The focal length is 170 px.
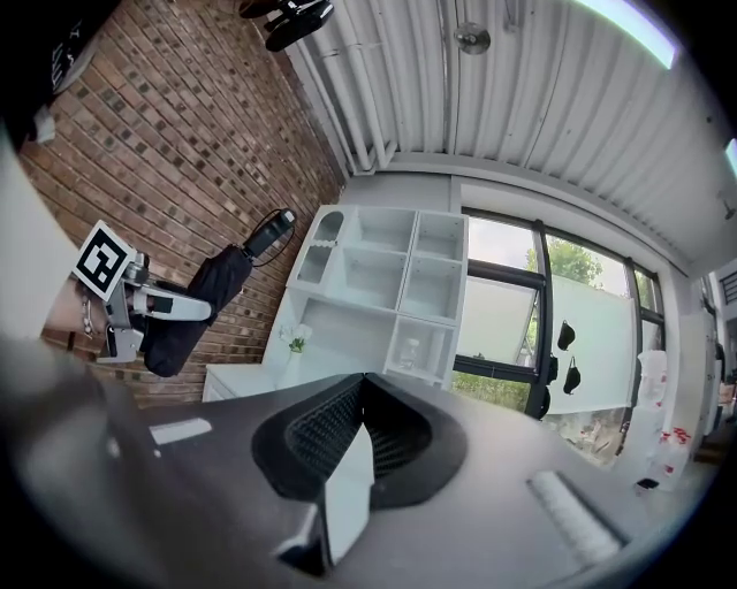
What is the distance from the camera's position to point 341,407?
8.2 cm

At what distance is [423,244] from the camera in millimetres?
1136

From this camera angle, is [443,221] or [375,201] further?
[375,201]

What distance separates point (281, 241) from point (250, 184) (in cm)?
39.8

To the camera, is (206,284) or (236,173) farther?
(236,173)

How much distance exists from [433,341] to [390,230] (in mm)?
801

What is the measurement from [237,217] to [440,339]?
129.7cm

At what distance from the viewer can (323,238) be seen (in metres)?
1.070

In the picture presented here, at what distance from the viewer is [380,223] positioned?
1169mm

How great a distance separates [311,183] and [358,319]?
3.490ft

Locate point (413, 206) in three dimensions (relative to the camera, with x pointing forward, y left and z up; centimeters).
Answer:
(136.3, -40.2, 70.4)

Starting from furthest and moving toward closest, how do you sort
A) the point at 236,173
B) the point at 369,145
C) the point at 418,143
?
the point at 369,145
the point at 418,143
the point at 236,173

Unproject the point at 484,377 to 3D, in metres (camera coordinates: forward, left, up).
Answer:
(1.139, -0.933, -0.700)

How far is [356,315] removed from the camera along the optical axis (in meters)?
1.147

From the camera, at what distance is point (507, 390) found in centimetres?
107.3

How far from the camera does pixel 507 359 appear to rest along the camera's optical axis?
1218 millimetres

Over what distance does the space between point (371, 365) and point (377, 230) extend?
0.938 metres

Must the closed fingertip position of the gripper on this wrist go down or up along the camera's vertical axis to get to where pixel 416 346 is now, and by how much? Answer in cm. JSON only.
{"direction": "down", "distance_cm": 20.9}

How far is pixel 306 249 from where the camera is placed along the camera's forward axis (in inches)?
41.65

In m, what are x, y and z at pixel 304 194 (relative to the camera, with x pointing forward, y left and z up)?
(1.137, 0.448, 0.689)

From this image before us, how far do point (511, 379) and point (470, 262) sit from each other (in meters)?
0.997

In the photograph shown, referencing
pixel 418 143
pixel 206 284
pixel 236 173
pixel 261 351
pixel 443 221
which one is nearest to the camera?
pixel 206 284

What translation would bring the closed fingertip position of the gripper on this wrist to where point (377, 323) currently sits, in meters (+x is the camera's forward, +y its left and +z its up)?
(0.992, -0.076, -0.166)

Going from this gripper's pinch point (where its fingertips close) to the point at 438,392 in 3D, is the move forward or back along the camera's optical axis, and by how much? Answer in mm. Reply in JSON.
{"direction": "back", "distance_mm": 27}

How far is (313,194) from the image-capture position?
1.225 meters

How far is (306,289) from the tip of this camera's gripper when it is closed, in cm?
92.0

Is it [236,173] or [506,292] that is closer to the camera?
[236,173]
